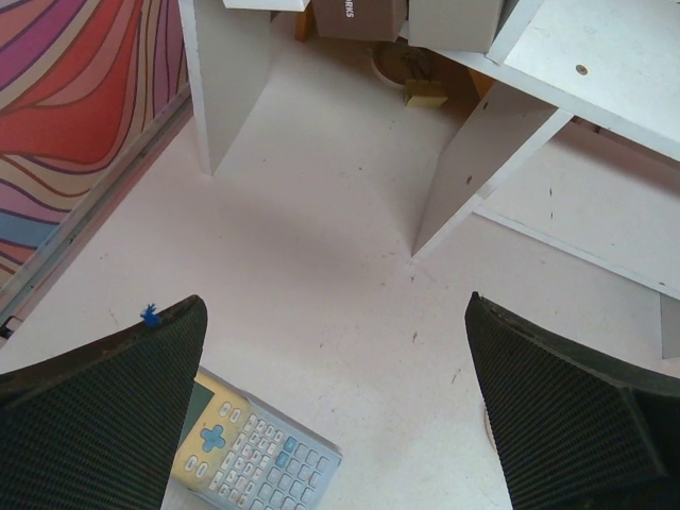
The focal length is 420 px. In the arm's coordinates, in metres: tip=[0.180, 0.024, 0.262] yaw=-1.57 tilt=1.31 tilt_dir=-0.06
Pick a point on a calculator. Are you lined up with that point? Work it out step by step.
Calculator: pixel (244, 456)
Going straight down, the gripper lands at: (274, 389)
Error right in the picture ≈ -0.021 m
Error up in the picture ≈ -0.055 m
Picture right, in the arm's axes = (cos(yaw), sin(yaw)) = (cos(-1.57), sin(-1.57)) = (0.001, -1.000)
Picture up, in the arm's axes = (-sin(yaw), cos(yaw)) = (1.000, 0.001)
Move = error right × picture right + error up × picture up = -0.021 × (0.001, -1.000) + (-0.055) × (1.000, 0.001) = (-0.055, 0.021) m
New position = tip + move = (0.180, 0.024) + (-0.055, 0.021) = (0.125, 0.045) m
Length of the move = √((-0.055)² + 0.021²) = 0.059 m
Lined up (within 0.02 m)? 0.059 ≥ 0.02, so no
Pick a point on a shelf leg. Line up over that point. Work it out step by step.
Shelf leg: pixel (511, 122)
Going straight down, the gripper lands at: (274, 389)
Error right in the picture ≈ 0.154 m
Error up in the picture ≈ 0.180 m
Picture right, in the arm's axes = (cos(yaw), sin(yaw)) = (cos(-1.57), sin(-1.57)) = (0.001, -1.000)
Picture up, in the arm's axes = (-sin(yaw), cos(yaw)) = (1.000, 0.001)
Move = error right × picture right + error up × picture up = 0.154 × (0.001, -1.000) + 0.180 × (1.000, 0.001) = (0.180, -0.154) m
New position = tip + move = (0.180, 0.024) + (0.180, -0.154) = (0.360, -0.130) m
Length of the move = √(0.180² + (-0.154)²) = 0.237 m
Lined up before moving (within 0.02 m)? 0.237 ≥ 0.02, so no
